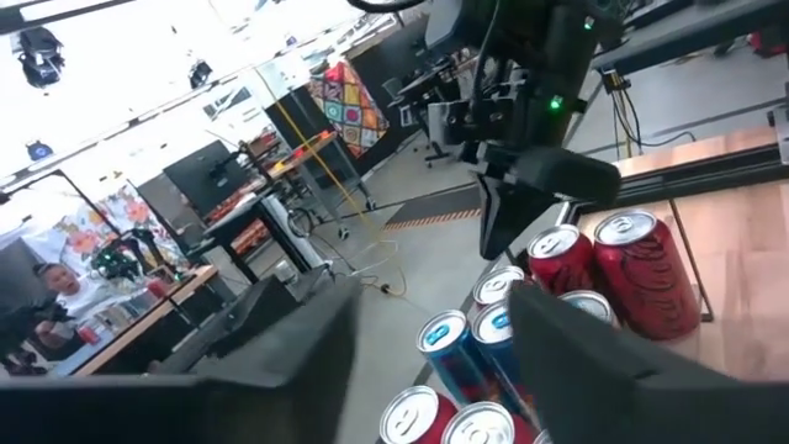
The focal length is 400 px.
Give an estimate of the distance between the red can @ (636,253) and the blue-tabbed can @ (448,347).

18.3 cm

